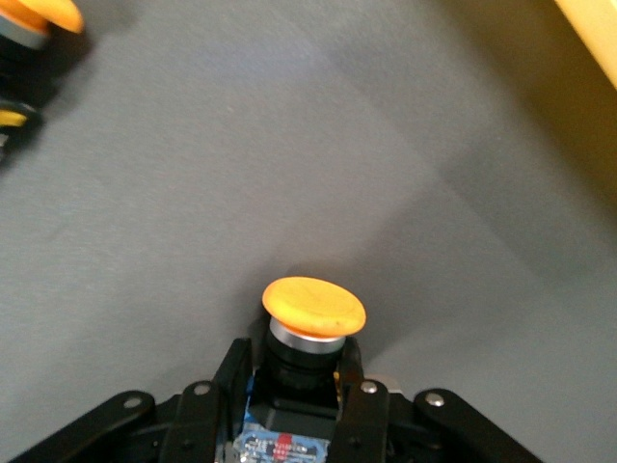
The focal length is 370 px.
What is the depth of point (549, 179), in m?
0.160
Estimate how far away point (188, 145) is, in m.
0.142
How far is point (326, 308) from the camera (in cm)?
13.8
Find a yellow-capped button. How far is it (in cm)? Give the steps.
Location: (313, 308)
Edge pixels: (262, 298), (365, 317)
Size in pixels = sqrt((365 - 262)**2 + (317 - 298)**2) = 105 px
True size ~ 4.0 cm
Depth = focal length * true size / size in pixels = 370 * 4.0 / 105 = 14.1 cm
